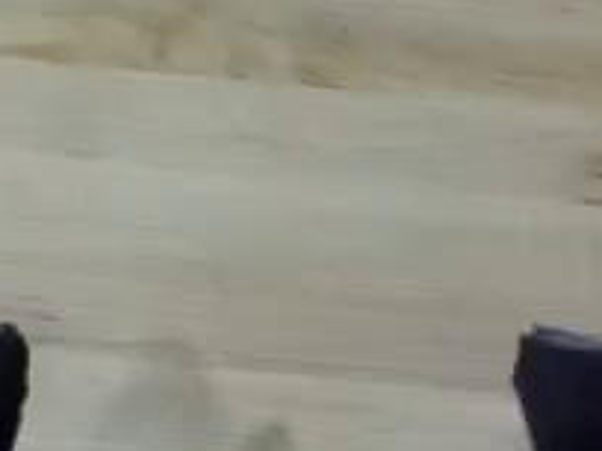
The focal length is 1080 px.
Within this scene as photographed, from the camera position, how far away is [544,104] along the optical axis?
0.512 metres

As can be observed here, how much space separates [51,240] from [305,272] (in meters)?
0.117

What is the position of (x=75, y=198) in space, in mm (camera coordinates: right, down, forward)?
(-104, -12, 495)

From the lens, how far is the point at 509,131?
0.508m

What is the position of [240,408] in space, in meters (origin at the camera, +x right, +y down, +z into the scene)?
(-0.027, 0.081, 0.472)

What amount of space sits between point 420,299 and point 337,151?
7.9cm

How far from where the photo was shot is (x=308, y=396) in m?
0.474

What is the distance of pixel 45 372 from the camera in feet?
1.556

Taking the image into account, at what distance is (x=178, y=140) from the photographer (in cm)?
50.4

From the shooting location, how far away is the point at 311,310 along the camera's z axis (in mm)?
484

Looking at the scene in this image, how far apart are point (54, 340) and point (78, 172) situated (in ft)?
0.260

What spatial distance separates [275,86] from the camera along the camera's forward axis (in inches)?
20.14

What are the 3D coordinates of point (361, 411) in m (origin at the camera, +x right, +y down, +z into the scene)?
(0.026, 0.082, 0.473)

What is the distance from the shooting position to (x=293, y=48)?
1.696 feet

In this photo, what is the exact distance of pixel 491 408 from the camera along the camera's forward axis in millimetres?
474

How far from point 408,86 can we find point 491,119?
4.1 centimetres
